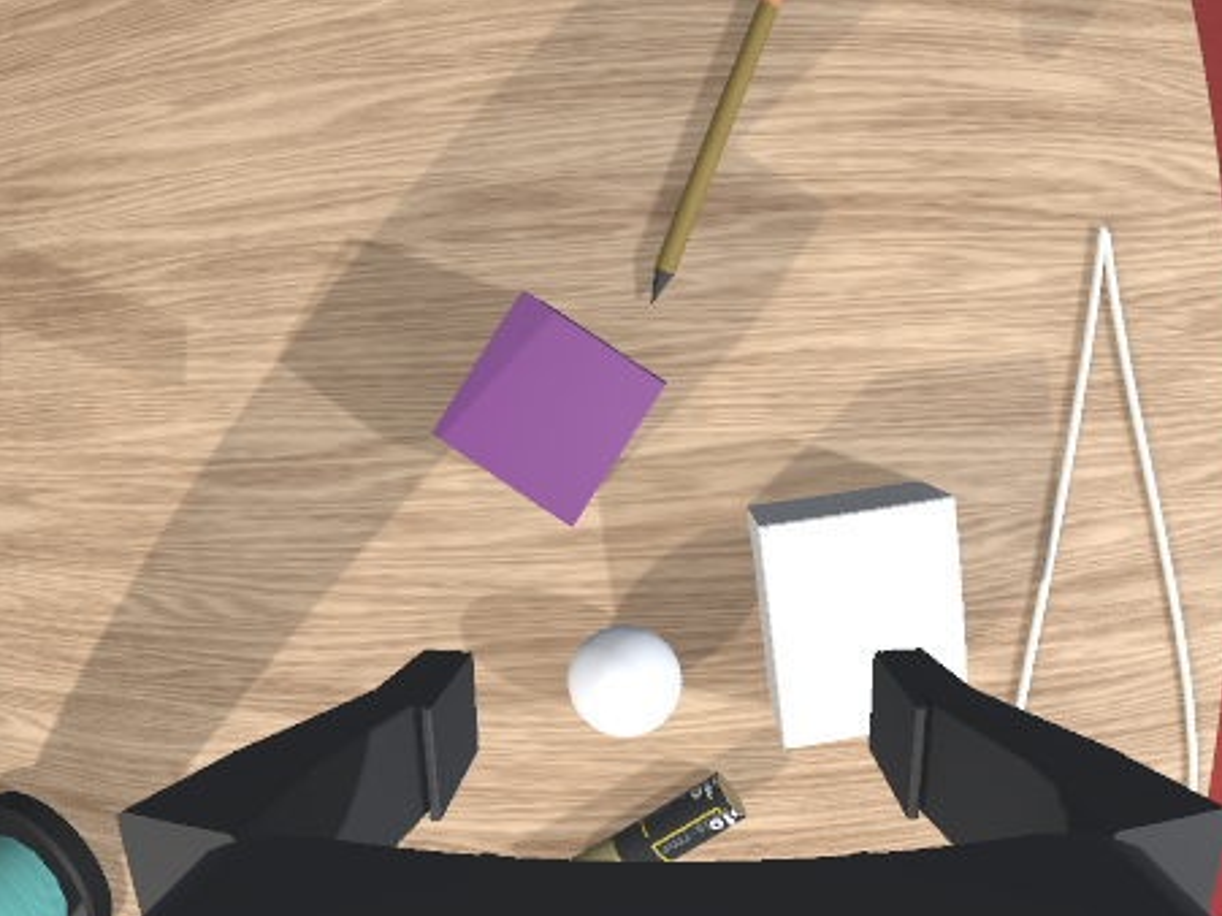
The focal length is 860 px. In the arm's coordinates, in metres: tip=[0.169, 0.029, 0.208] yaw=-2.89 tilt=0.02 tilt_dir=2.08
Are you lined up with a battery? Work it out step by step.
Battery: at (673, 825)
Where the gripper would land: (670, 545)
Offset right in the picture ≈ 0.000 m
Offset up in the picture ≈ -0.104 m
Picture right, in the arm's axes = (cos(yaw), sin(yaw)) = (cos(-2.89), sin(-2.89)) = (-0.969, -0.249)
Picture up, in the arm's axes = (-sin(yaw), cos(yaw)) = (0.249, -0.969)
Move = offset right · picture right + offset up · picture up = 0.000 · (-0.969, -0.249) + (-0.104) · (0.249, -0.969) = (-0.026, 0.101) m
Target = tip + move = (0.169, 0.029) + (-0.026, 0.101) = (0.143, 0.130) m
Distance to move = √((-0.026)² + 0.101²) = 0.104 m
Lined up (within 0.02 m)? 0.104 ≥ 0.02, so no
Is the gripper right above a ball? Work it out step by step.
Ball: at (624, 681)
Where the gripper would land: (670, 545)
Offset right in the picture ≈ -0.015 m
Offset up in the picture ≈ -0.038 m
Picture right, in the arm's axes = (cos(yaw), sin(yaw)) = (cos(-2.89), sin(-2.89)) = (-0.969, -0.249)
Picture up, in the arm's axes = (-sin(yaw), cos(yaw)) = (0.249, -0.969)
Move = offset right · picture right + offset up · picture up = -0.015 · (-0.969, -0.249) + (-0.038) · (0.249, -0.969) = (0.005, 0.041) m
Target = tip + move = (0.169, 0.029) + (0.005, 0.041) = (0.174, 0.070) m
Distance to move = √(0.005² + 0.041²) = 0.041 m
Lined up (within 0.02 m)? 0.041 ≥ 0.02, so no
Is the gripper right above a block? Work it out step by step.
Block: at (548, 407)
Where the gripper would land: (670, 545)
Offset right in the picture ≈ -0.036 m
Offset up in the picture ≈ 0.053 m
Picture right, in the arm's axes = (cos(yaw), sin(yaw)) = (cos(-2.89), sin(-2.89)) = (-0.969, -0.249)
Picture up, in the arm's axes = (-sin(yaw), cos(yaw)) = (0.249, -0.969)
Move = offset right · picture right + offset up · picture up = -0.036 · (-0.969, -0.249) + 0.053 · (0.249, -0.969) = (0.048, -0.042) m
Target = tip + move = (0.169, 0.029) + (0.048, -0.042) = (0.217, -0.013) m
Distance to move = √(0.048² + (-0.042)²) = 0.064 m
Lined up (within 0.02 m)? 0.064 ≥ 0.02, so no
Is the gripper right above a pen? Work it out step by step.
Pen: at (716, 134)
Where the gripper would land: (670, 545)
Offset right in the picture ≈ 0.017 m
Offset up in the picture ≈ 0.147 m
Picture right, in the arm's axes = (cos(yaw), sin(yaw)) = (cos(-2.89), sin(-2.89)) = (-0.969, -0.249)
Picture up, in the arm's axes = (-sin(yaw), cos(yaw)) = (0.249, -0.969)
Move = offset right · picture right + offset up · picture up = 0.017 · (-0.969, -0.249) + 0.147 · (0.249, -0.969) = (0.020, -0.147) m
Target = tip + move = (0.169, 0.029) + (0.020, -0.147) = (0.189, -0.118) m
Distance to move = √(0.020² + (-0.147)²) = 0.148 m
Lined up (within 0.02 m)? 0.148 ≥ 0.02, so no
